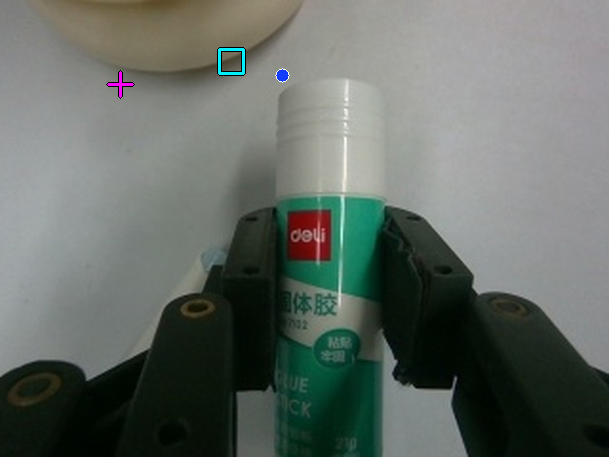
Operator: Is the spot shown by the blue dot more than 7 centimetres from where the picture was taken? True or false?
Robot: True
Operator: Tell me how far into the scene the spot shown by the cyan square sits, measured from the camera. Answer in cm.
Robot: 14.0
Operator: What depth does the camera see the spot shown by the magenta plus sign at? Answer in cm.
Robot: 13.9
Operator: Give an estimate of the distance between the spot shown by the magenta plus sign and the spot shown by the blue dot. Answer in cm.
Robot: 5.6
